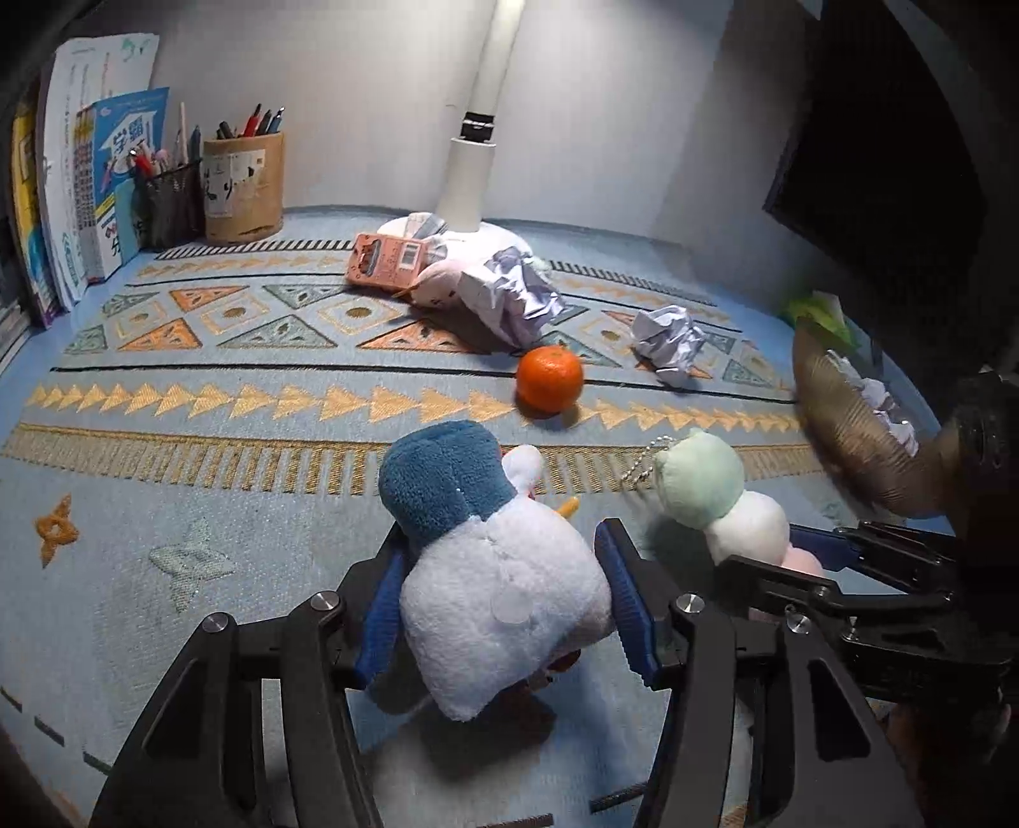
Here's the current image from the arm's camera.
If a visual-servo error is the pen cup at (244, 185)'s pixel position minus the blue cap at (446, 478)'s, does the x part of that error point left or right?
left

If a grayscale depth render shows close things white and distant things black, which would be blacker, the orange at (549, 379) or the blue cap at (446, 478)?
the orange

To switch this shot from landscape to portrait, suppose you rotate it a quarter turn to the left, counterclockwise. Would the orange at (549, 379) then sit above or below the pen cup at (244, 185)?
above

